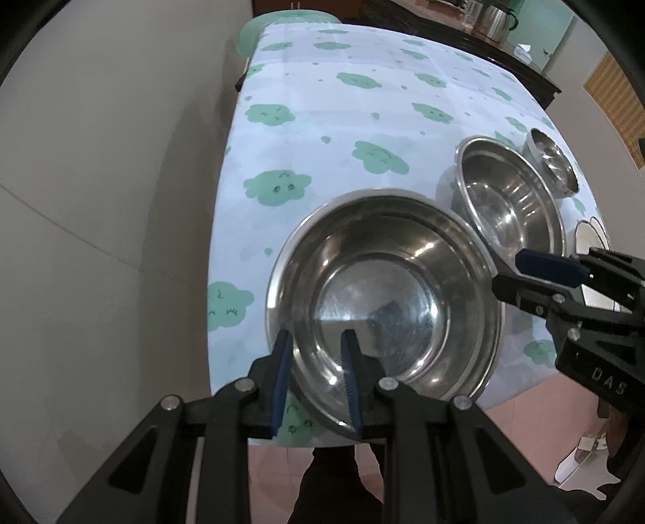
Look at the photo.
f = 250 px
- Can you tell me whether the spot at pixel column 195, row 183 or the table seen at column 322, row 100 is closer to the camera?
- the table seen at column 322, row 100
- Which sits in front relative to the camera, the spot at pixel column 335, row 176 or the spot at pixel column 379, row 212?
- the spot at pixel column 379, row 212
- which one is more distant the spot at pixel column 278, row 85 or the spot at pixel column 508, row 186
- the spot at pixel column 278, row 85
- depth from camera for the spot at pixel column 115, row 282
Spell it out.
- thirty-three centimetres
